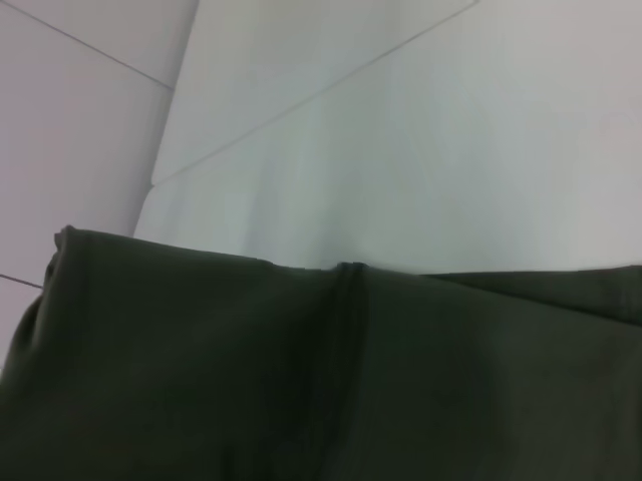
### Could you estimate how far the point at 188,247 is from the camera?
76.8 centimeters

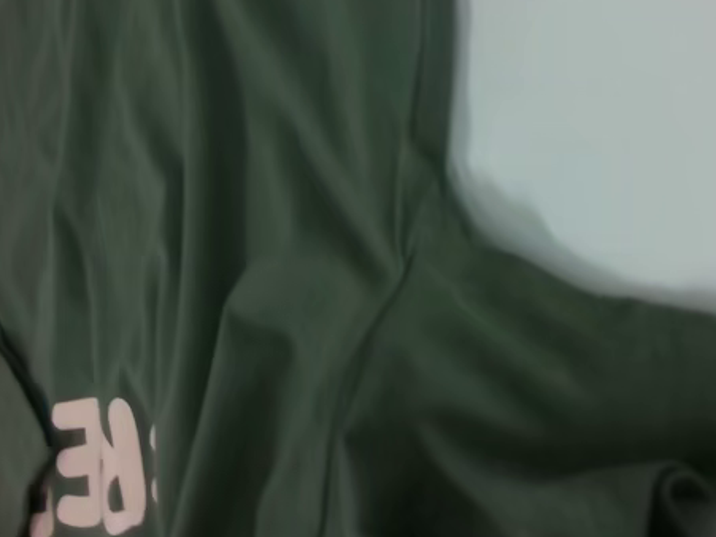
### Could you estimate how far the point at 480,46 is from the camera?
26.6 centimeters

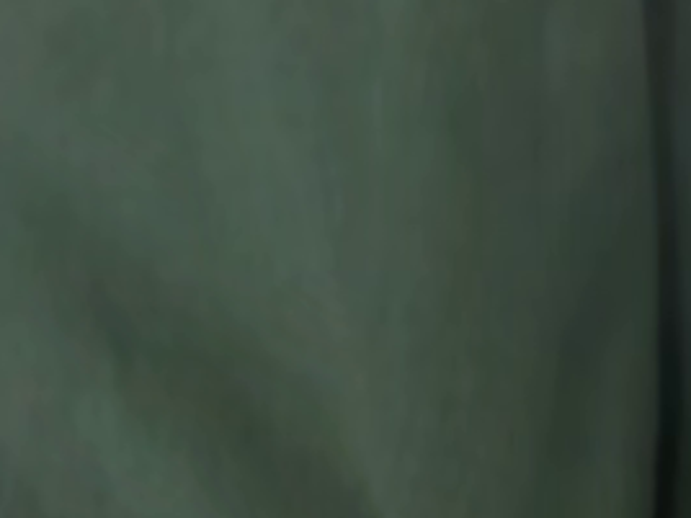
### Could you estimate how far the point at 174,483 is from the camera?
26.7 centimeters

